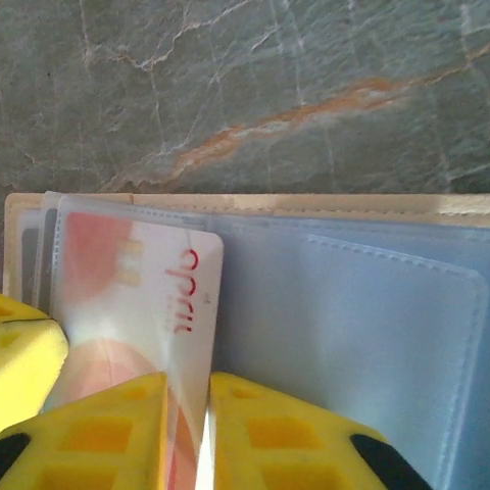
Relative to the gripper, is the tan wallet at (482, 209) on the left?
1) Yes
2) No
2
